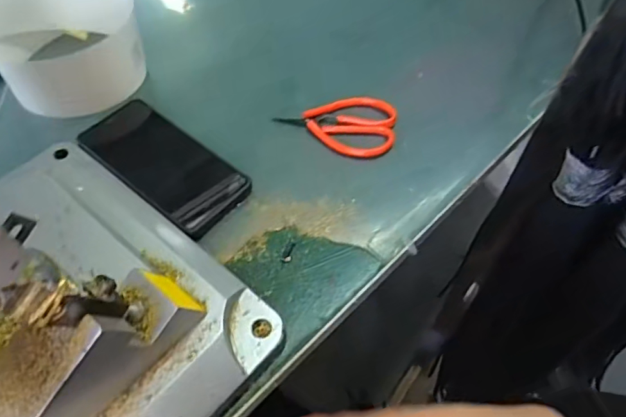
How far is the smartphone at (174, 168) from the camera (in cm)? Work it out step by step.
Edges: (107, 115), (226, 213)
True size parallel to the image plane ≈ 14.1 cm
Size in the image = √((226 − 107)² + (213 − 115)²) = 154 px
Focal length ≈ 510 px
Distance from the camera = focal length × true size ÷ size in the image = 510 × 14.1 ÷ 154 = 46.7 cm
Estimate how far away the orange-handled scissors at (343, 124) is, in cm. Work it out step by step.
Edges: (273, 120), (396, 120)
True size parallel to the image plane ≈ 11.6 cm
Size in the image = 396 − 273 = 123 px
Distance from the camera = focal length × true size ÷ size in the image = 510 × 11.6 ÷ 123 = 48.1 cm
